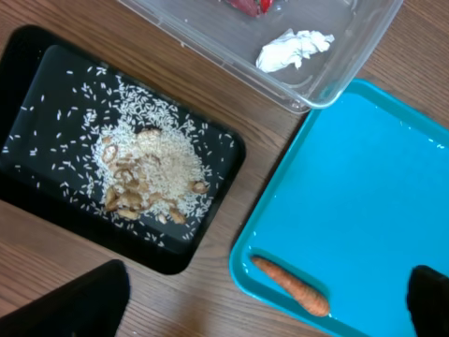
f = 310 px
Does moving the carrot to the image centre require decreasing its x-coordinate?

yes

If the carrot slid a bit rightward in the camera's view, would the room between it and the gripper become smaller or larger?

larger

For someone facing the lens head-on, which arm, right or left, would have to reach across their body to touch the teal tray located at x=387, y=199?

right

